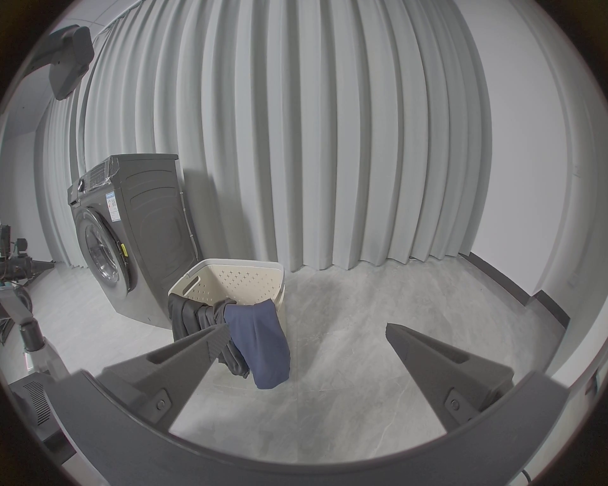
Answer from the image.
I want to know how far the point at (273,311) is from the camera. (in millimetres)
395 millimetres.
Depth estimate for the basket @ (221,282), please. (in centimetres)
67.5 centimetres.
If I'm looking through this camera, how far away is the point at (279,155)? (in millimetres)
838 millimetres.
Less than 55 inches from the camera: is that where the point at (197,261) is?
Yes.
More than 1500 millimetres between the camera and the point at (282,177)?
No.
